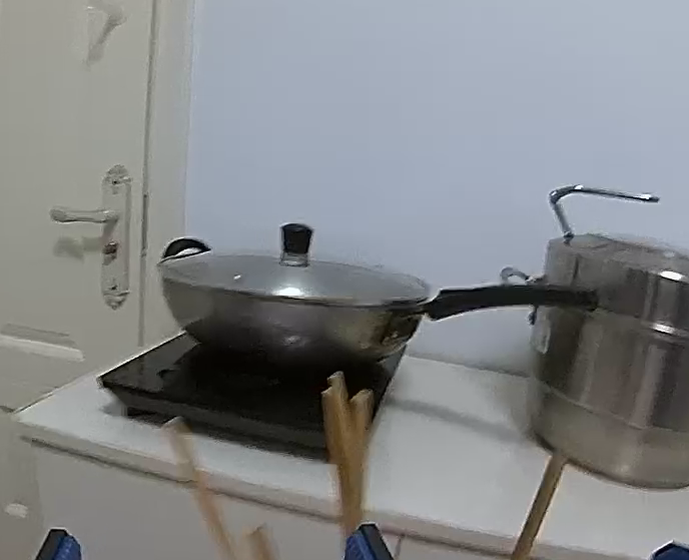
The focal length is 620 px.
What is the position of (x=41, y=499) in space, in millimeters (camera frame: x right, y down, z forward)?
(-312, 225, 560)

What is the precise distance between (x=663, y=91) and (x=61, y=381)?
119.3 cm

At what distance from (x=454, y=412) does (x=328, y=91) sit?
515 mm

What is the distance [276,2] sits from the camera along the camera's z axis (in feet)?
3.065

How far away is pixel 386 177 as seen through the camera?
945mm

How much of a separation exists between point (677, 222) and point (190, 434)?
2.534ft

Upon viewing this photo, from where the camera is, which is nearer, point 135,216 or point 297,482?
point 297,482

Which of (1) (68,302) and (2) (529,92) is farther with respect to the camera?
(1) (68,302)

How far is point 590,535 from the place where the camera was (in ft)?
1.572

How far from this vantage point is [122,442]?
0.544 metres

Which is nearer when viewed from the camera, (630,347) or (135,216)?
(630,347)

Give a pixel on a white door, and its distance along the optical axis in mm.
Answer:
(29, 168), 1060 mm

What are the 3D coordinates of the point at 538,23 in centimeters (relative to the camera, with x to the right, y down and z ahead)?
(31.0, -39.6, 86.5)

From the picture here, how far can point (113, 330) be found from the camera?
106.8 cm

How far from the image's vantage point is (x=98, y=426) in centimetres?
57.0

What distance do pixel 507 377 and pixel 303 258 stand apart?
15.41 inches

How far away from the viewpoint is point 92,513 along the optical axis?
1.792 ft

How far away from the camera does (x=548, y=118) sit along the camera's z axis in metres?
0.884
